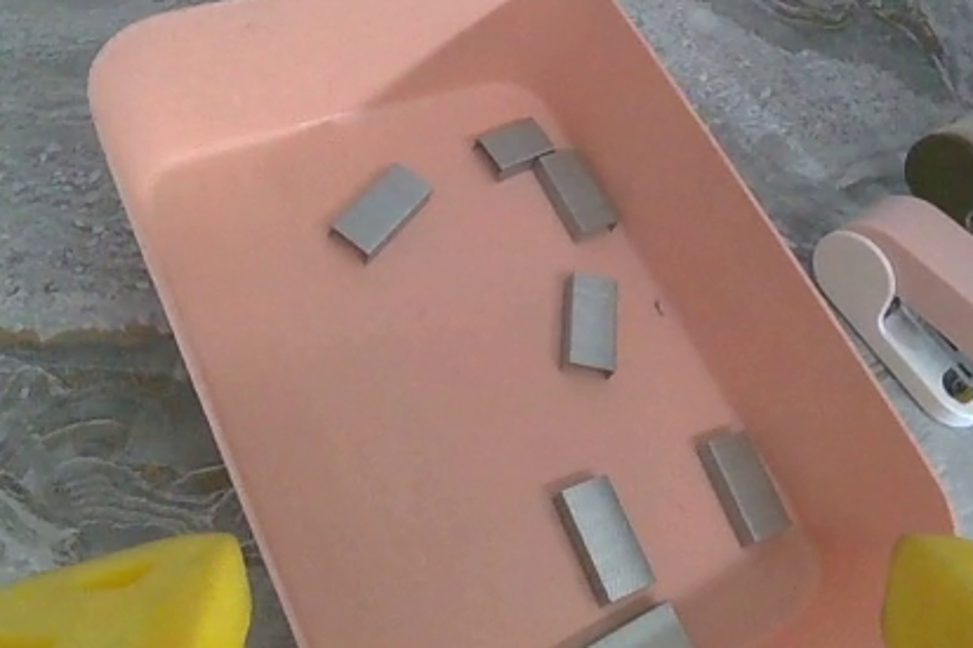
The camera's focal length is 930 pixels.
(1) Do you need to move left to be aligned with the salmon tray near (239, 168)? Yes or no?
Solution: Yes
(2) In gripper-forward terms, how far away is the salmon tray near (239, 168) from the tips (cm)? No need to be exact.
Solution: 15 cm
